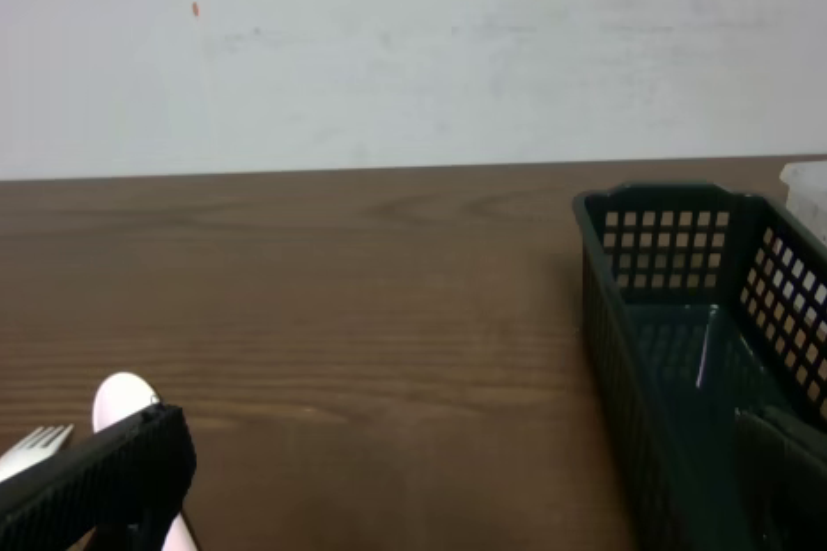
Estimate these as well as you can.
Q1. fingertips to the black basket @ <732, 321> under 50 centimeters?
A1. Yes.

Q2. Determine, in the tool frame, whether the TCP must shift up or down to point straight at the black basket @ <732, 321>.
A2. Move the gripper down.

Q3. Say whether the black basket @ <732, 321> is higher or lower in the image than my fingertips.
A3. The black basket @ <732, 321> is higher in the image.

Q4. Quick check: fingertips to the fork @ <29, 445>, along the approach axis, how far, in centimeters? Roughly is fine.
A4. Close to 15 centimeters.

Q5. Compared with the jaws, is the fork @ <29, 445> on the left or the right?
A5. Left, judging by the image.

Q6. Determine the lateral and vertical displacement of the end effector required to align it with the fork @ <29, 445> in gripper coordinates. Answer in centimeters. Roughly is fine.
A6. Move 22 centimeters left and 16 centimeters down.

